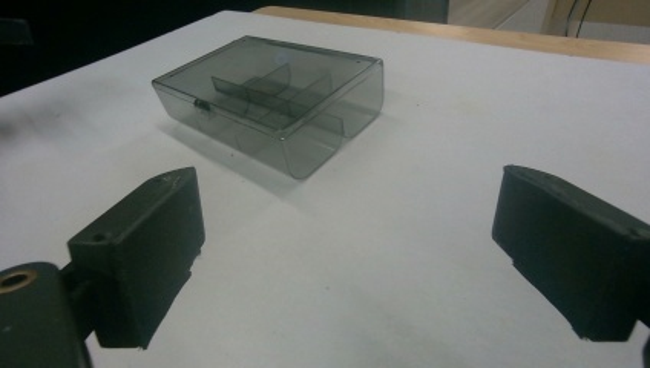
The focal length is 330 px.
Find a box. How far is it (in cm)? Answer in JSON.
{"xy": [287, 111], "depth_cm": 30.1}
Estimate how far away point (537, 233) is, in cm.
8.0
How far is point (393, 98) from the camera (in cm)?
32.4
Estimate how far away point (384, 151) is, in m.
0.266
